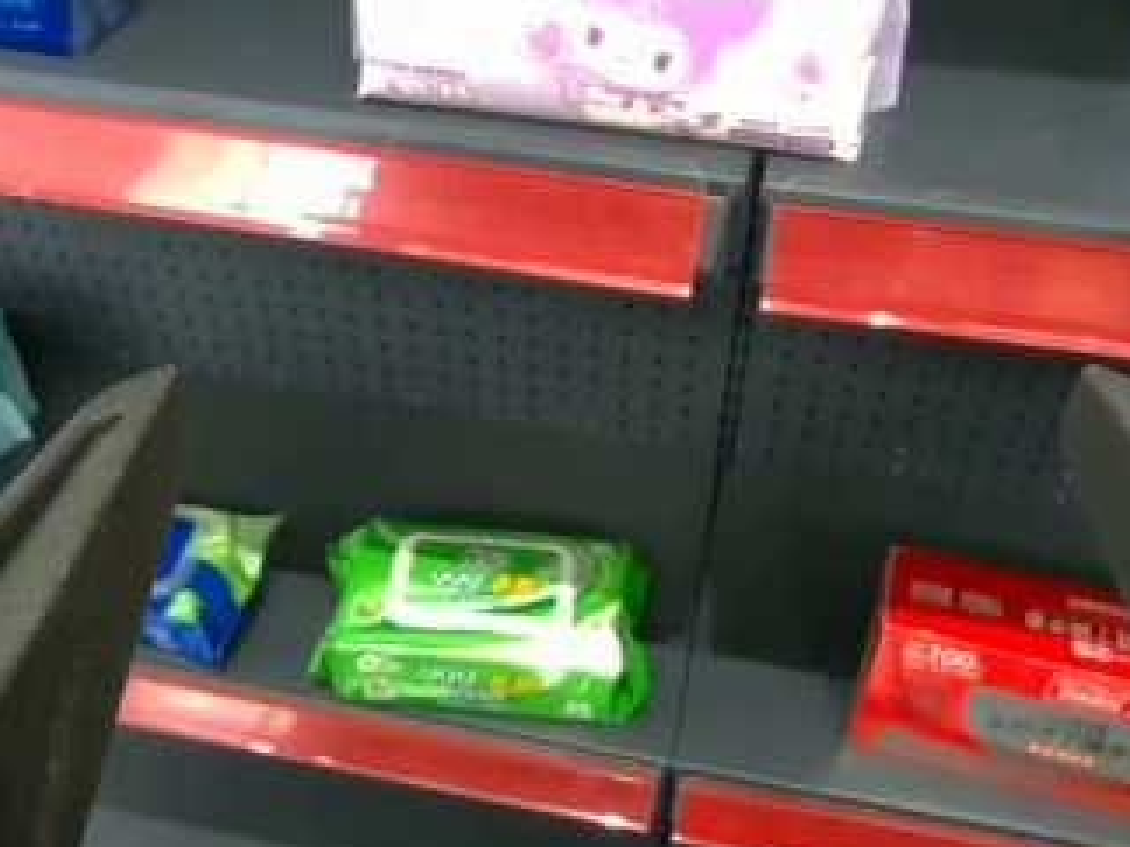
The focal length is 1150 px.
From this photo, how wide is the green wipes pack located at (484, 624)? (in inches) 4.3 inches
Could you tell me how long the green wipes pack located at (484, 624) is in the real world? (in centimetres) 17.3 centimetres
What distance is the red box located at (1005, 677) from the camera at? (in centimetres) 63.1 centimetres
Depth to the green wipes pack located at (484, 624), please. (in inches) 26.4 inches
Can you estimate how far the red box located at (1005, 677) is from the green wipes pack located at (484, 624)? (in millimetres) 292 millimetres
